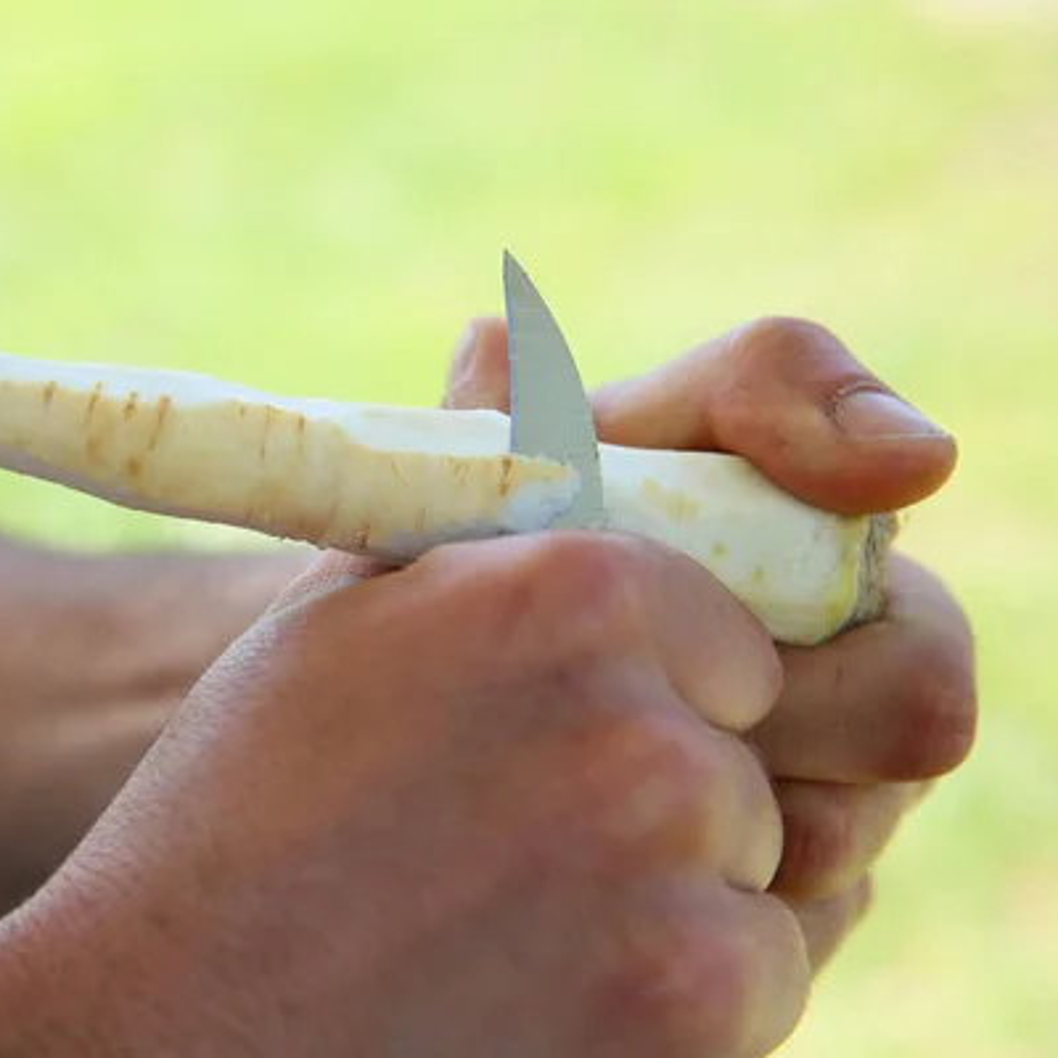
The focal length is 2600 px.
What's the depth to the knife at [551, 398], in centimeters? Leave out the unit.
38.1
